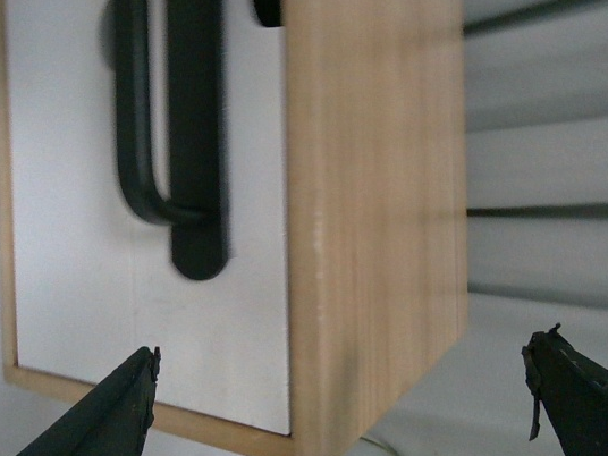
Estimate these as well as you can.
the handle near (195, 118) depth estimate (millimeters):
160
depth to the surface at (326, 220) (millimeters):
155
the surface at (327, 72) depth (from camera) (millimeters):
161
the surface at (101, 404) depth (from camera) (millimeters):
77
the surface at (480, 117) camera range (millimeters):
417
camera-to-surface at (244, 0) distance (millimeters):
165
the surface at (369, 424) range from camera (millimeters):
183
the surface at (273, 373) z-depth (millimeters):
154
